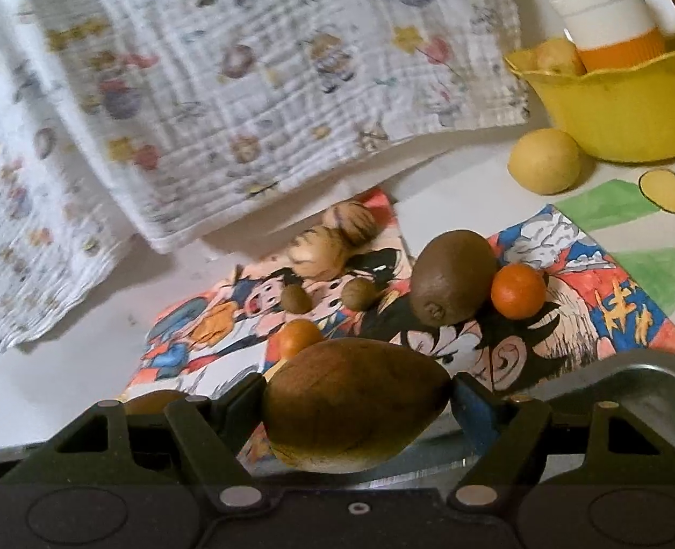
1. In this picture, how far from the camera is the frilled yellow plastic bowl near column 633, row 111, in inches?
8.3 in
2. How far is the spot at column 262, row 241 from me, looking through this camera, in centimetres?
47.0 cm
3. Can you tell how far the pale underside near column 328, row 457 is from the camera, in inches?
4.6 in
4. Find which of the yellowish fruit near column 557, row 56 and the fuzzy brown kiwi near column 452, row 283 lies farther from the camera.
the yellowish fruit
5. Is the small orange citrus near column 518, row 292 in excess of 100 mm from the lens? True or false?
true
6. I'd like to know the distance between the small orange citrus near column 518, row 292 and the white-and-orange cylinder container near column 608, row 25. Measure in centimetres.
21.9 cm
